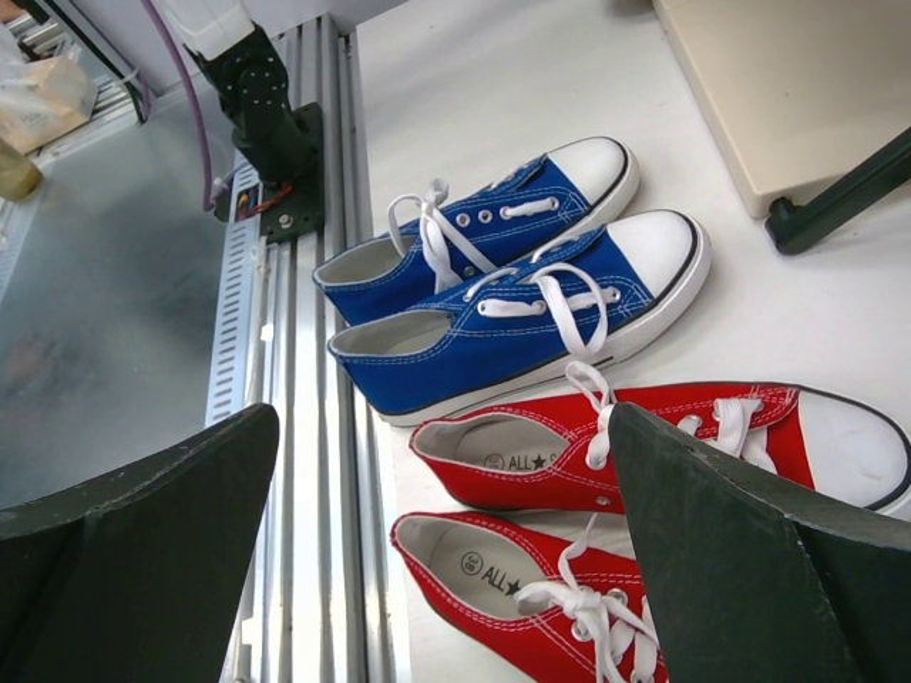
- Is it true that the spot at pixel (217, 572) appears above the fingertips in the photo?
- No
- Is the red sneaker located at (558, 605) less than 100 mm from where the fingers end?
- No
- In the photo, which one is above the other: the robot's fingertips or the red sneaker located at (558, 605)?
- The robot's fingertips
